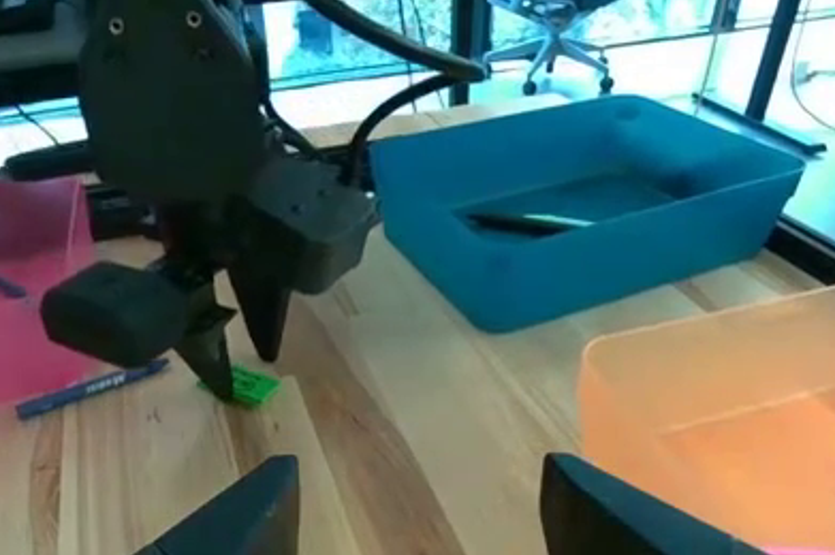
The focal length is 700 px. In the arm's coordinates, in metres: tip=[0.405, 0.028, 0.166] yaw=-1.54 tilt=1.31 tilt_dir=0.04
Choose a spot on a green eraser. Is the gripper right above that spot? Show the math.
Green eraser: pixel (253, 385)
Going straight down, the gripper lands: below the image
Offset right in the image ≈ -0.083 m
Offset up in the image ≈ 0.242 m
Image right, in the arm's axes = (cos(yaw), sin(yaw)) = (cos(-1.54), sin(-1.54)) = (0.031, -1.000)
Image up, in the arm's axes = (-sin(yaw), cos(yaw)) = (1.000, 0.031)
Move = offset right × image right + offset up × image up = -0.083 × (0.031, -1.000) + 0.242 × (1.000, 0.031) = (0.239, 0.091) m
New position = tip + move = (0.405, 0.028) + (0.239, 0.091) = (0.644, 0.119) m
Length of the move = √(0.239² + 0.091²) = 0.256 m
Lined up (within 0.02 m)? 0.256 ≥ 0.02, so no
